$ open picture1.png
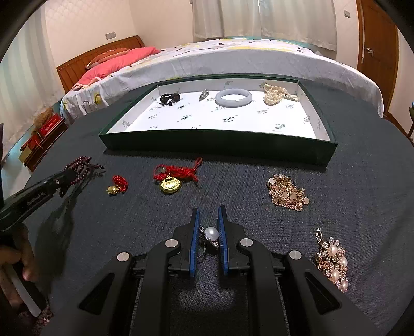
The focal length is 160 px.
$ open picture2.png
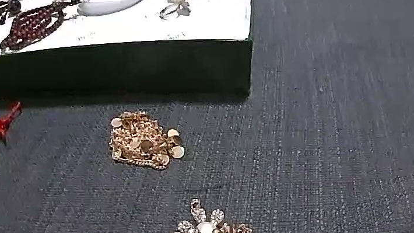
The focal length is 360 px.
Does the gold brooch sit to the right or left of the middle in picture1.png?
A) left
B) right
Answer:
B
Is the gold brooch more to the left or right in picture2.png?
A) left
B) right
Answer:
A
